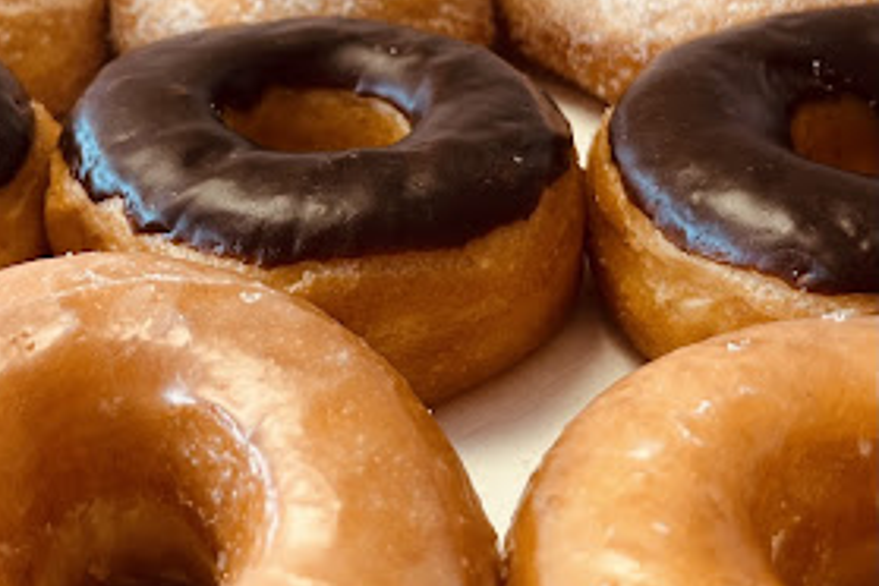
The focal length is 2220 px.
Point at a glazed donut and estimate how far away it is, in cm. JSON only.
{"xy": [338, 184], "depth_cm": 43.5}
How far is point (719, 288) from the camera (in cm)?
43.3
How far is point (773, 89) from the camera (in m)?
0.454
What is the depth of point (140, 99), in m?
0.456
